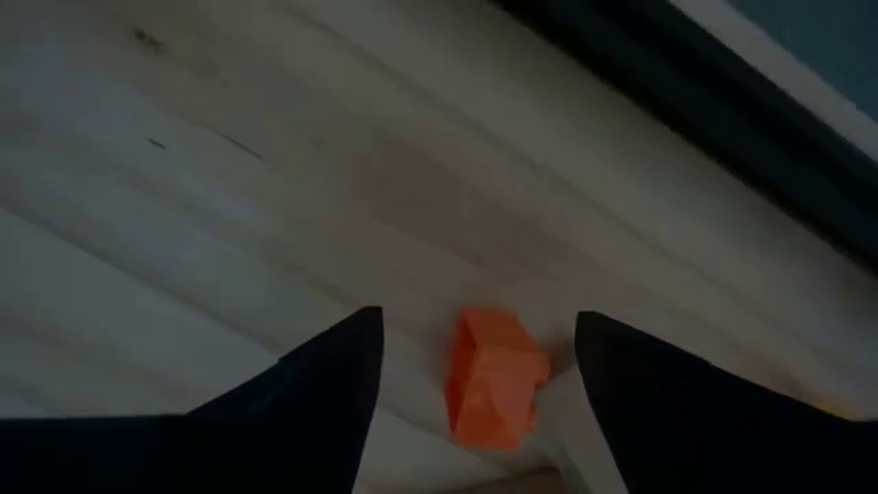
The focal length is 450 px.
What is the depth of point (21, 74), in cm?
12.9
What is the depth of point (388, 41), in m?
0.135
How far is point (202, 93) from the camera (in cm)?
13.3
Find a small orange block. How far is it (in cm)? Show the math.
Pixel: (498, 375)
Endpoints: (485, 447), (509, 313)
Apparent size = sqrt((509 - 485)^2 + (447 - 313)^2) = 136 px
True size: about 4.2 cm
Depth = focal length * true size / apparent size = 450 * 4.2 / 136 = 13.9 cm
